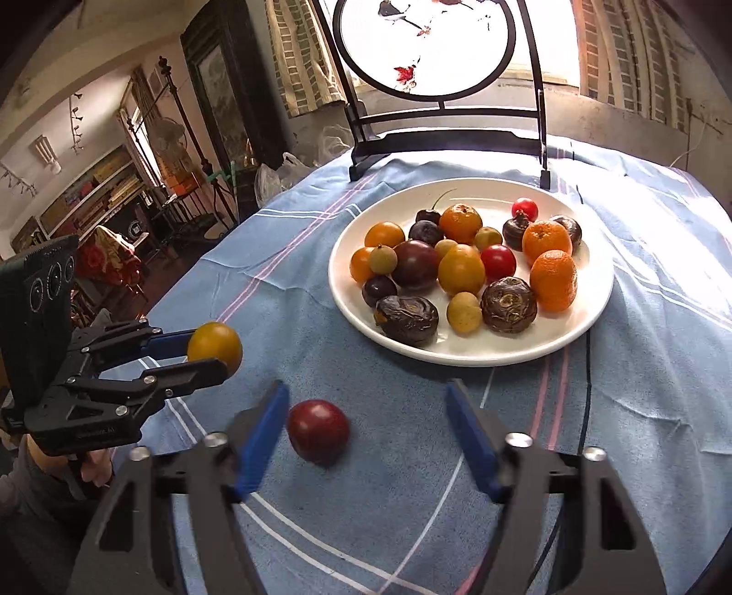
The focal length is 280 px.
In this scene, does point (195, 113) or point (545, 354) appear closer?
point (545, 354)

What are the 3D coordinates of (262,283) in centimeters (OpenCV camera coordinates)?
(-12.7, -3.4, 32.2)

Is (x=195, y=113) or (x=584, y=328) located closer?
(x=584, y=328)

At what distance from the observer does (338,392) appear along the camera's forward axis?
198mm

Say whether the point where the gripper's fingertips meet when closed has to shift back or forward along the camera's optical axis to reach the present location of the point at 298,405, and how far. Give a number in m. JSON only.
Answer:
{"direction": "forward", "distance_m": 0.029}

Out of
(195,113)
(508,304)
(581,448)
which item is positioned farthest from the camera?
(195,113)

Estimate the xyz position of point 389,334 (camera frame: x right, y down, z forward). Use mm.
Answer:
(14, 15, 186)

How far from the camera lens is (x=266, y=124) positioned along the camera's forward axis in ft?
4.141

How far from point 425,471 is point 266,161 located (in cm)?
164.6

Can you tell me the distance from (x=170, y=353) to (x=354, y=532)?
0.169m

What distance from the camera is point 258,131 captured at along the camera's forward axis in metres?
1.249

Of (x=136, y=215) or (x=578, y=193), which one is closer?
(x=578, y=193)

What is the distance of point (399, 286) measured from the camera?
236mm

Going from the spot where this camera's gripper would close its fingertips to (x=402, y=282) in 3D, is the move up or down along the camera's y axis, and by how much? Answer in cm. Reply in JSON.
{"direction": "up", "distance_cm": 5.9}

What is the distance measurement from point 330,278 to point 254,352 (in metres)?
0.100

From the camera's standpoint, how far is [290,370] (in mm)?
218

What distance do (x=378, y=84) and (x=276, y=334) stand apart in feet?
1.476

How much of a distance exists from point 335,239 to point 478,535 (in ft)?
1.017

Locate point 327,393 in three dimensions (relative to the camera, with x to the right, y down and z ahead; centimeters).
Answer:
(-2.9, 6.0, 20.0)

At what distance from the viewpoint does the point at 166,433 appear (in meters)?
0.198

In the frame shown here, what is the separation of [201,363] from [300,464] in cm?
9.1

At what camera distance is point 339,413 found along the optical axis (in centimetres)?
16.0

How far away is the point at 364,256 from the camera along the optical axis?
0.771 feet

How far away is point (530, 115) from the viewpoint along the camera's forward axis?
1.014 feet

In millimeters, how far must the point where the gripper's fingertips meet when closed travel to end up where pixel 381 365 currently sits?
75

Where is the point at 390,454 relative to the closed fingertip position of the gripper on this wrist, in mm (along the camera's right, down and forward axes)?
(13, 50, 27)

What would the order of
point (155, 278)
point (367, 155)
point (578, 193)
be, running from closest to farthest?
point (578, 193) < point (367, 155) < point (155, 278)
